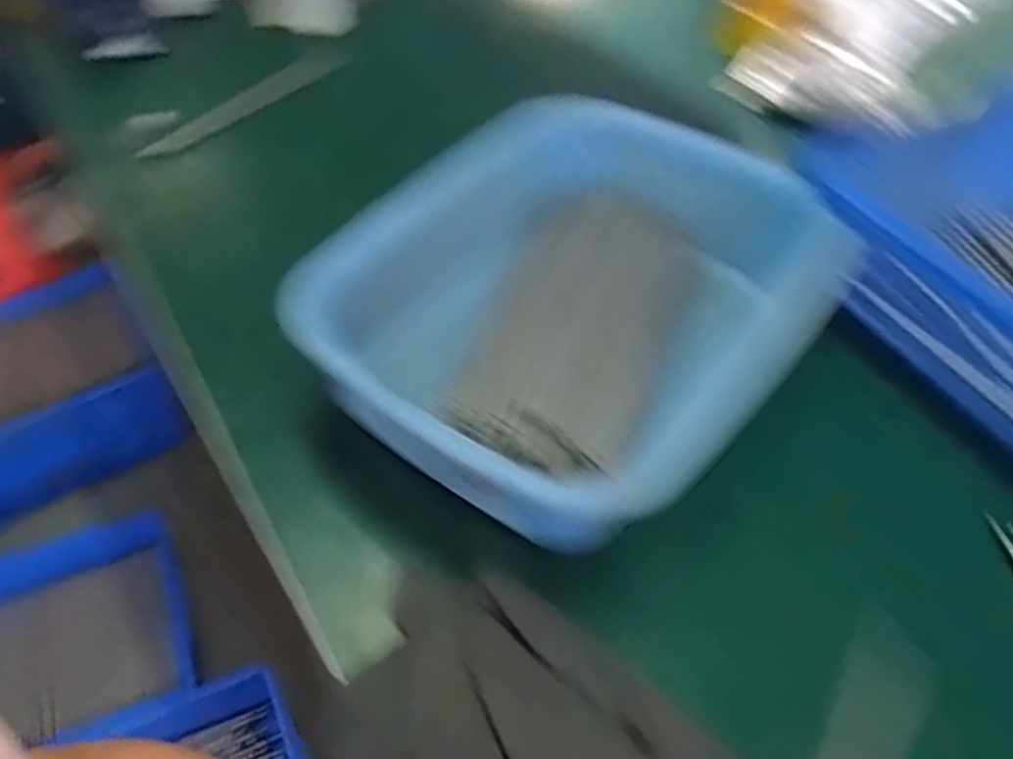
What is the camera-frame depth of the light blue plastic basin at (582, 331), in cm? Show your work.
Opposite edges: (729, 143), (434, 482)
Actual size parallel to the image plane ≈ 29.5 cm
Size in pixels = √((729 - 434)² + (482 - 143)²) = 449 px
Focal length ≈ 780 px
Depth = focal length × actual size / size in pixels = 780 × 29.5 / 449 = 51.2 cm
